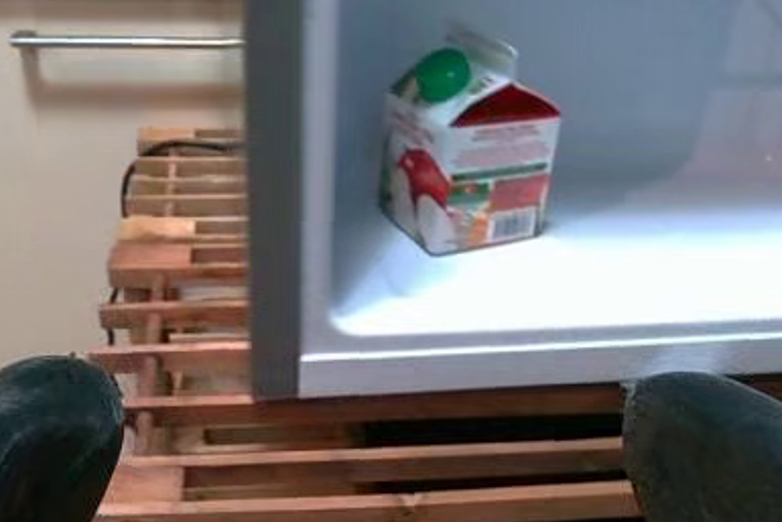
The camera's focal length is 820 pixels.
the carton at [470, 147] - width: 8.9 cm
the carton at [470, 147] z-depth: 41.1 cm
